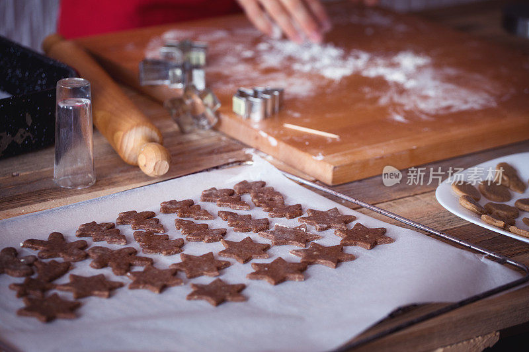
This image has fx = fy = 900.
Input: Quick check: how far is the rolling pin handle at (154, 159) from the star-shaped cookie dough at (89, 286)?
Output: Between the rolling pin handle at (154, 159) and the star-shaped cookie dough at (89, 286), the distance is 209 mm.
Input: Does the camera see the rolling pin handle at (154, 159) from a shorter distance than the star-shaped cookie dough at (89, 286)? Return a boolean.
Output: False
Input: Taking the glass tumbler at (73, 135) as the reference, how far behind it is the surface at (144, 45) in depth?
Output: The surface at (144, 45) is more remote from the camera than the glass tumbler at (73, 135) by 428 mm.
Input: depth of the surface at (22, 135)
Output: Looking through the camera, the surface at (22, 135) is about 1039 mm away.
